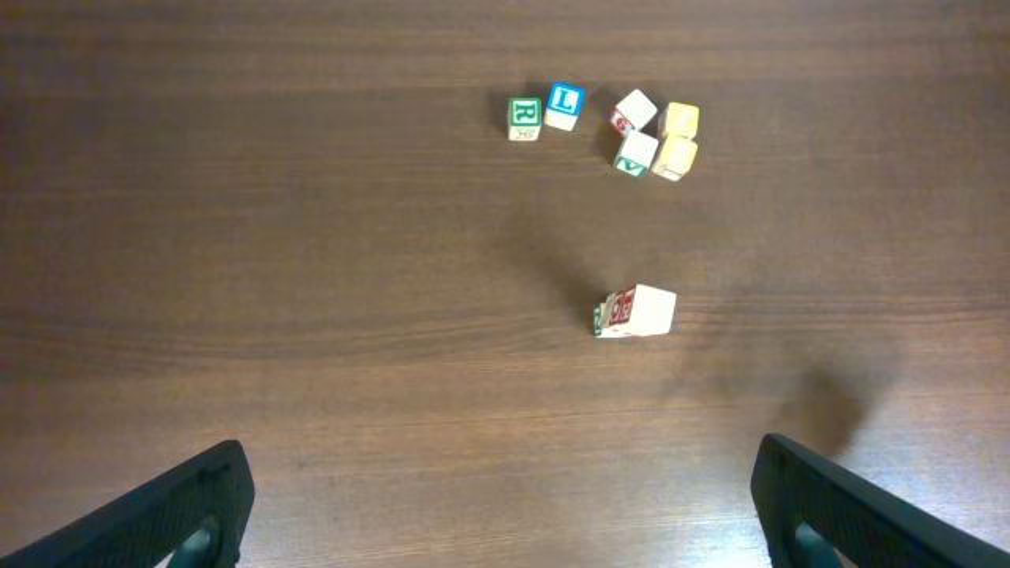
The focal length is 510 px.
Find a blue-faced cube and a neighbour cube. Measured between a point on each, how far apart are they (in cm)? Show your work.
Blue-faced cube: at (565, 100), depth: about 49.6 cm
Neighbour cube: at (633, 112), depth: about 49.9 cm
Gap across the image: about 6.8 cm
Depth gap = 49.9 - 49.6 = 0.3 cm
Straight-line distance = sqrt(gap across the image^2 + depth gap^2) = sqrt(6.8^2 + 0.3^2) = 6.8 cm
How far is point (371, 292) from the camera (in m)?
0.485
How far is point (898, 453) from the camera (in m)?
0.489
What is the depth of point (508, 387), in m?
0.477
